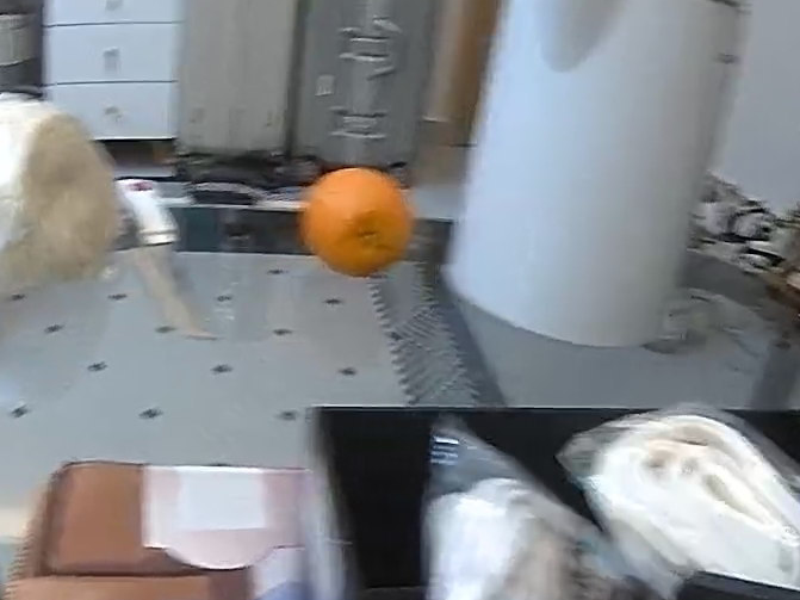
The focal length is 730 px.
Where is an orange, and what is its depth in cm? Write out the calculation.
Position in the image: (358, 221)
Endpoints: (303, 211), (412, 232)
Size in the image = √((412 - 303)² + (232 - 211)²) = 111 px
Actual size ≈ 6.4 cm
Depth = focal length · actual size / size in the image = 730 · 6.4 / 111 = 42.1 cm
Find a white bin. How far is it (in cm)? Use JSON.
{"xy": [616, 43], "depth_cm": 31.9}
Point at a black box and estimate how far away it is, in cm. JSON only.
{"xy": [365, 452], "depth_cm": 19.6}
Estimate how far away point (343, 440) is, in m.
0.193
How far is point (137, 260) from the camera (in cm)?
41.9
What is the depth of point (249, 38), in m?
1.641
